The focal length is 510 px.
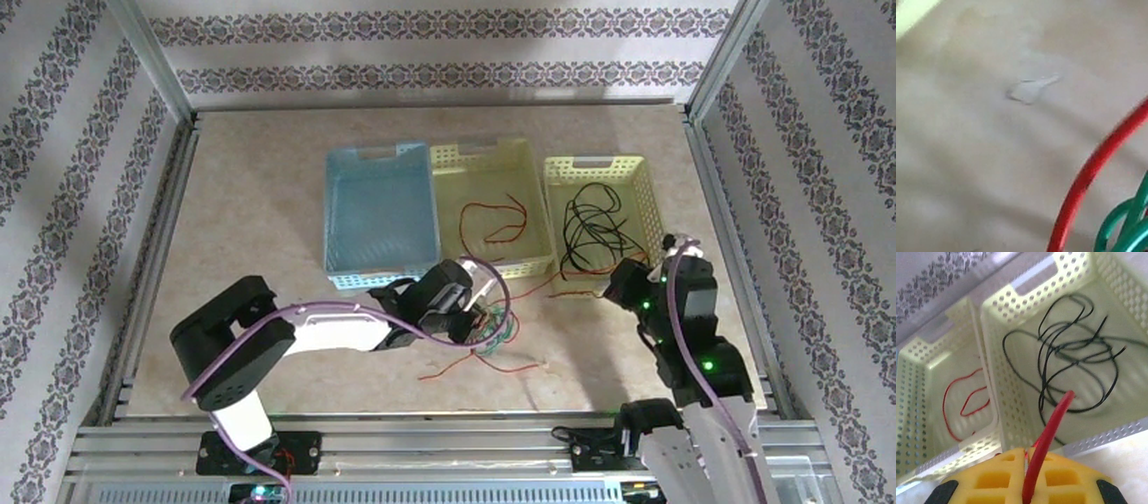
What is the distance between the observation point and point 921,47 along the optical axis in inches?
5.88

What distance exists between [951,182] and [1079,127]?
0.127 feet

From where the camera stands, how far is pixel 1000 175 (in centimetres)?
13.9

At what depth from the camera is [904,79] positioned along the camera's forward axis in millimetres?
146

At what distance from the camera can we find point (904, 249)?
0.131 metres

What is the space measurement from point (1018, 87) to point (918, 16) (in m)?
0.033

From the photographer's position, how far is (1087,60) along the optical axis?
0.502ft

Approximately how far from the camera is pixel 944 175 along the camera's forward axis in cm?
13.8

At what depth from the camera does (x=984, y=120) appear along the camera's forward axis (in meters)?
0.144

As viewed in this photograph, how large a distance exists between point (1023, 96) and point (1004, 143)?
15 millimetres

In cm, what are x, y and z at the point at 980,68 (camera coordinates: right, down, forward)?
(-1.1, -1.6, 14.9)

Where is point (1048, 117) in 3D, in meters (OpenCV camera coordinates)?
(0.008, -0.002, 0.146)

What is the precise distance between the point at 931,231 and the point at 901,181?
0.61 inches

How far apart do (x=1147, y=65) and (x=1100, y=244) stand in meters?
0.058

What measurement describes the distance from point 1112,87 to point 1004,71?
32 millimetres

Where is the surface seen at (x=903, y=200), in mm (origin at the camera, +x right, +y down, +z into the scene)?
(-30, 19, 135)

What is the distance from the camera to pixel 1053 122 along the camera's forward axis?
0.477 ft

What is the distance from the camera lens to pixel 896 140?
0.140m
